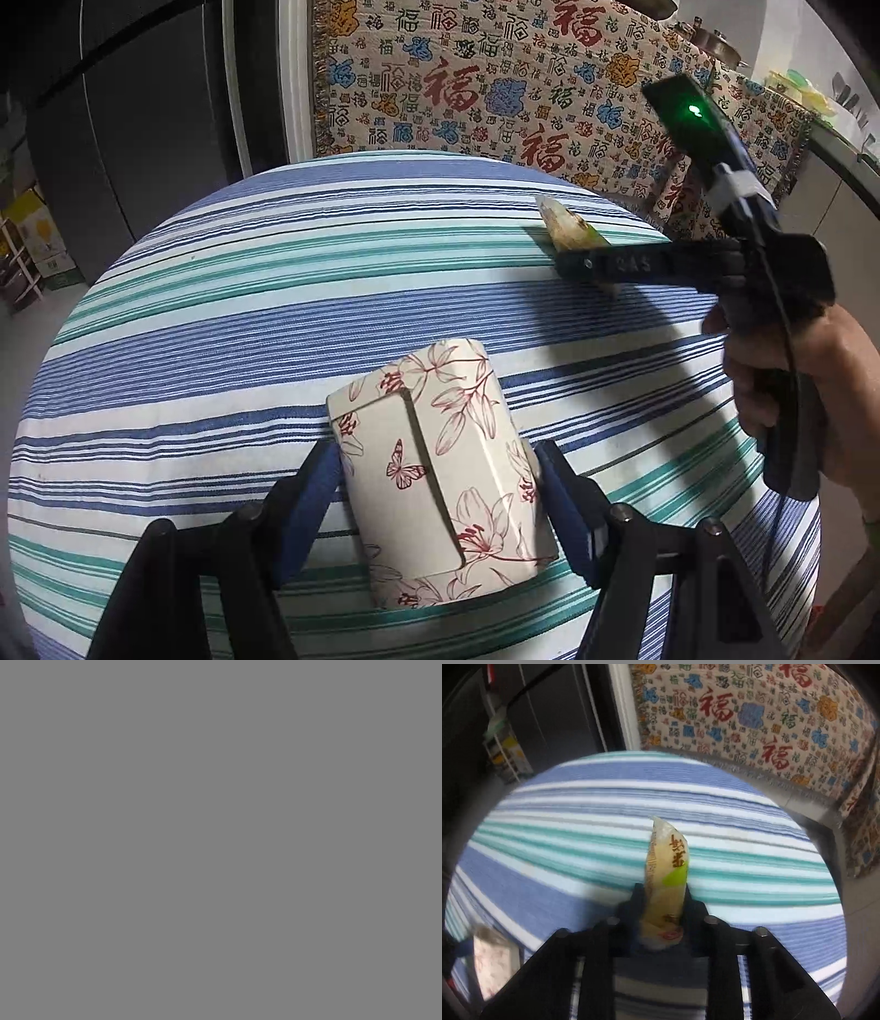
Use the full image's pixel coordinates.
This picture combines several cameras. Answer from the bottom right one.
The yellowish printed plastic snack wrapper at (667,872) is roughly 28 mm across.
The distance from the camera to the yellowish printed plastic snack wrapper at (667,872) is 109 mm.
